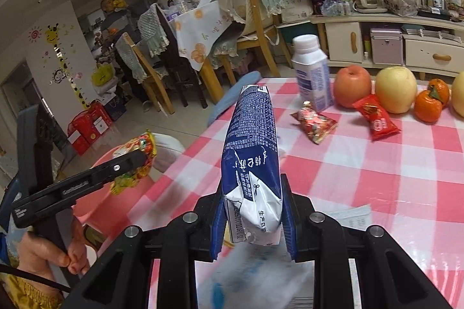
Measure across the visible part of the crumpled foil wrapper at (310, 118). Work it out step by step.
Actual span ≈ 6.0 cm
Edge pixels: (299, 108), (327, 134)
Span in pixels = √((327 − 299)² + (134 − 108)²) = 38 px
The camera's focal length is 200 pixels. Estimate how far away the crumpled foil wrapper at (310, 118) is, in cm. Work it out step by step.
Depth = focal length × actual span / span in pixels = 200 × 6.0 / 38 = 31.6 cm
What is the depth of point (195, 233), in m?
0.071
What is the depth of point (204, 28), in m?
1.221
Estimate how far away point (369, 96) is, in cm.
27.8
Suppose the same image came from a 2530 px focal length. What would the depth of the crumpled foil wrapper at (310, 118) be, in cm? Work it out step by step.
Depth = focal length × actual span / span in pixels = 2530 × 6.0 / 38 = 399.5 cm
